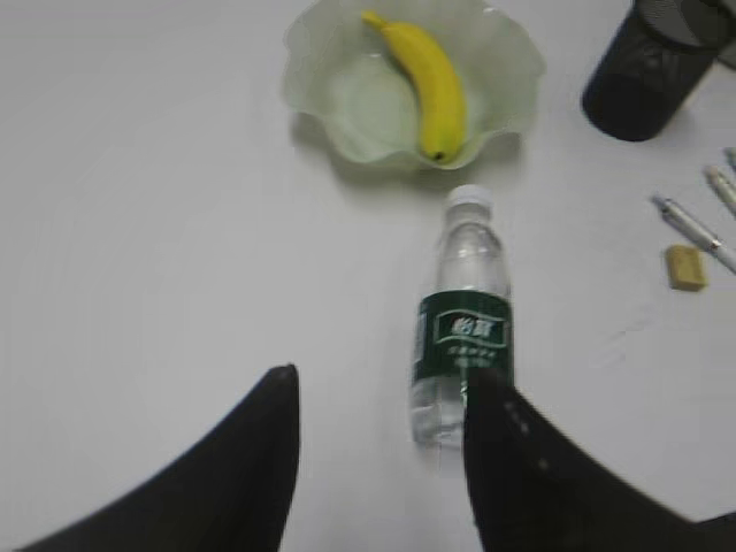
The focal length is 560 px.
From the end effector's own viewpoint, up or down to point at the banana?
up

What is the fingertip distance to the bottle, in centimeters? Digits only.
21

How far forward is the banana, measured from the fingertips along where the gripper points, in centimeters? Digits only.
40

How should I move, left or right, to get my gripper in line with the banana?
right

